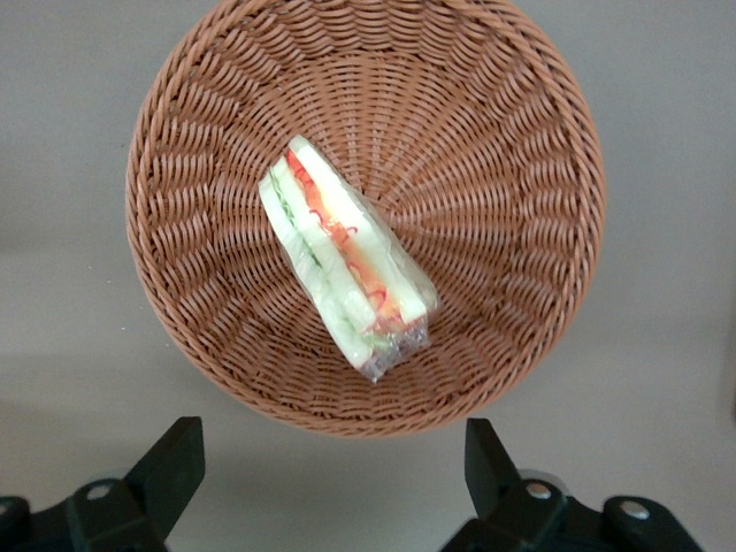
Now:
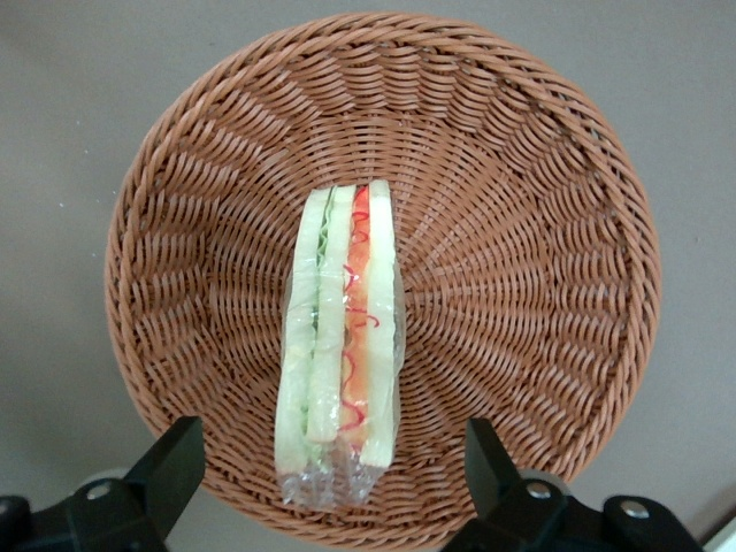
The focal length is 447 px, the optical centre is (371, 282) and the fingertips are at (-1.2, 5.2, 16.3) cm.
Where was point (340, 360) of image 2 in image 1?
[349, 271]
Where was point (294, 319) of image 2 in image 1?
[302, 269]
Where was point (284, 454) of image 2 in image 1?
[351, 353]
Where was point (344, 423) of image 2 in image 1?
[376, 306]
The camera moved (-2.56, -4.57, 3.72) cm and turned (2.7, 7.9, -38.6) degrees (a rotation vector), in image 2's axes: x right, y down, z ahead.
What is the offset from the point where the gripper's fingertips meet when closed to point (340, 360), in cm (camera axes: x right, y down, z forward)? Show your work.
In image 1: (349, 271)
Lens distortion: small
Corrected for the turn = (349, 271) rotated by (-2.7, -7.9, 38.6) degrees = (296, 259)
Disparity in y = 259 - 360 = -101 px
Pixels from centre = 259 - 282 = -23 px
Depth = (focal length * move down - pixels from centre * move ahead) / disparity = (447 * (-4.57) - (-23) * 3.72) / (-101) = (-2042.79 - (-85.56)) / (-101) = -1957.23 / (-101) = 19.4 cm
Right of the camera = (x - centre x) * depth / focal length = (340 - 371) * 19.4 / 447 = -1.3 cm
Down from the camera = (y - centre y) * depth / focal length = (360 - 282) * 19.4 / 447 = 3.4 cm
From the fingertips = (right, down, depth) - fingertips = (-1.3, 3.4, 19.4) - (-1.2, 5.2, 16.3) = (-0.1, -1.8, 3.1) cm
Between the fingers? no
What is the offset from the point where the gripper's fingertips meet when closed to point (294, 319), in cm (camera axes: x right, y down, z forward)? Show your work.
In image 1: (302, 269)
Lens distortion: small
Corrected for the turn = (302, 269) rotated by (-2.7, -7.9, 38.6) degrees = (259, 227)
Disparity in y = 227 - 319 = -92 px
Pixels from centre = 227 - 282 = -55 px
Depth = (focal length * move down - pixels from centre * move ahead) / disparity = (447 * (-4.57) - (-55) * 3.72) / (-92) = (-2042.79 - (-204.6)) / (-92) = -1838.19 / (-92) = 20.0 cm
Right of the camera = (x - centre x) * depth / focal length = (294 - 371) * 20.0 / 447 = -3.4 cm
Down from the camera = (y - centre y) * depth / focal length = (319 - 282) * 20.0 / 447 = 1.7 cm
From the fingertips = (right, down, depth) - fingertips = (-3.4, 1.7, 20.0) - (-1.2, 5.2, 16.3) = (-2.2, -3.5, 3.7) cm
Between the fingers? no
